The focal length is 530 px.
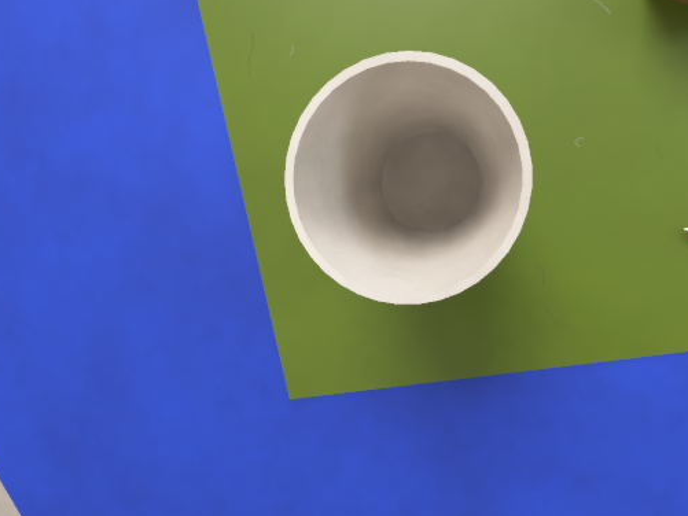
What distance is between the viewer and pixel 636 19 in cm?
24.7

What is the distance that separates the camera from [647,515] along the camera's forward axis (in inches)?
10.89

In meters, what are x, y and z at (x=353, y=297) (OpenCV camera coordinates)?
(0.006, 0.023, 0.300)

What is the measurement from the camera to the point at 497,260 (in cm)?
17.2

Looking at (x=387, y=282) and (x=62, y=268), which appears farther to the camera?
(x=62, y=268)

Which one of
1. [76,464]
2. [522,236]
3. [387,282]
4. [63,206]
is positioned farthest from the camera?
[76,464]

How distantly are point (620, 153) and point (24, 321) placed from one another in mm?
376

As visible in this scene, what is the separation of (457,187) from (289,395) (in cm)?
15.9

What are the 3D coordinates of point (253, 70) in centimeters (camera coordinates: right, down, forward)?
(-4.9, -10.3, 29.7)

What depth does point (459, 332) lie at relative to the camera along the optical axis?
0.945 feet

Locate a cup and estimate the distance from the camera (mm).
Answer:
[408, 177], 280 mm

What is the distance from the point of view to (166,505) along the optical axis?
35.4 centimetres

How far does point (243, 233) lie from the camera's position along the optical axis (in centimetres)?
31.3

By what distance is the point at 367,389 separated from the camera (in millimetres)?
306

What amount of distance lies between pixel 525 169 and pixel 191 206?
213 millimetres

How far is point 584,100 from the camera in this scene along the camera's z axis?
0.843ft

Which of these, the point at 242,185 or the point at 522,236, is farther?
the point at 242,185

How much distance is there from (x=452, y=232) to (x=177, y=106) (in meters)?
0.174
